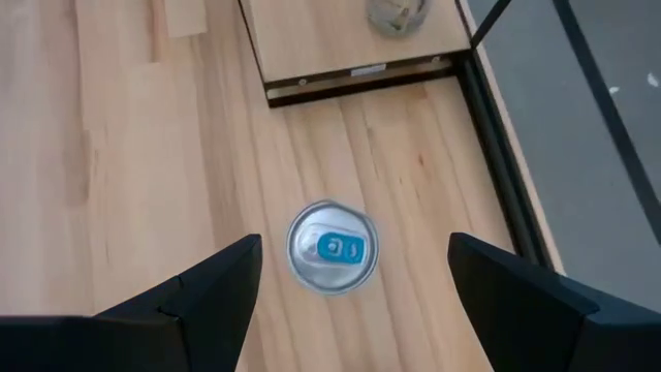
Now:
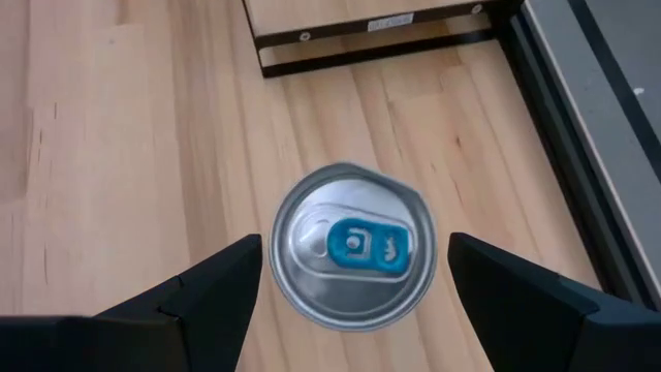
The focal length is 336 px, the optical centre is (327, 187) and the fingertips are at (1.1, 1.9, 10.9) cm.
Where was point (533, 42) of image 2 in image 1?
[481, 84]
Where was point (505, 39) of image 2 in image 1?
[462, 76]
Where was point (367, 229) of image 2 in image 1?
[340, 238]
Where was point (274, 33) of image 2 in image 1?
[279, 79]
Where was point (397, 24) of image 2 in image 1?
[373, 71]
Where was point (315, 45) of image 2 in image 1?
[310, 85]
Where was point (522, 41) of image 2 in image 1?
[472, 82]
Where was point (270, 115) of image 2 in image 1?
[274, 137]
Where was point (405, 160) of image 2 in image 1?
[379, 174]
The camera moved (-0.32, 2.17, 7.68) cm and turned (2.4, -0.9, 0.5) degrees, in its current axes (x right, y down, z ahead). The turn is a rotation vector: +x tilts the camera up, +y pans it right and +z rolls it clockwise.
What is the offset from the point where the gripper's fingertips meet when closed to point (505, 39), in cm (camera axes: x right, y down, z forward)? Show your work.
In image 1: (462, 76)
Lens distortion: small
With the camera's turn undone = (462, 76) rotated by (-2.4, 0.9, -0.5) degrees = (465, 90)
Parallax in y = 90 − 39 = 51 px
Pixels from centre = 90 − 187 = -97 px
Depth = (focal length × move down − pixels from centre × move ahead) ÷ parallax = (336 × 2.17 − (-97) × 7.68) ÷ 51 = (729.12 − (-744.96)) ÷ 51 = 1474.08 ÷ 51 = 28.9 cm
Right of the camera ≈ 15.5 cm
Down from the camera ≈ -12.8 cm
From the fingertips = (right, down, depth) − fingertips = (15.5, -12.8, 28.9) − (1.1, 1.9, 10.9) = (14.4, -14.7, 18.0) cm
Between the fingers? no
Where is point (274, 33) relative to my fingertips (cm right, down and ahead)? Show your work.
In image 1: (279, 79)
Lens distortion: small
With the camera's turn undone = (279, 79) rotated by (-2.4, 0.9, -0.5) degrees = (284, 95)
Parallax in y = 95 − 33 = 62 px
Pixels from centre = 95 − 187 = -92 px
Depth = (focal length × move down − pixels from centre × move ahead) ÷ parallax = (336 × 2.17 − (-92) × 7.68) ÷ 62 = (729.12 − (-706.56)) ÷ 62 = 1435.68 ÷ 62 = 23.2 cm
Right of the camera = (x − centre x) × depth ÷ focal length = (274 − 327) × 23.2 ÷ 336 = -3.7 cm
Down from the camera = (y − centre y) × depth ÷ focal length = (33 − 187) × 23.2 ÷ 336 = -10.6 cm
From the fingertips = (right, down, depth) − fingertips = (-3.7, -10.6, 23.2) − (1.1, 1.9, 10.9) = (-4.8, -12.5, 12.3) cm
Between the fingers? no
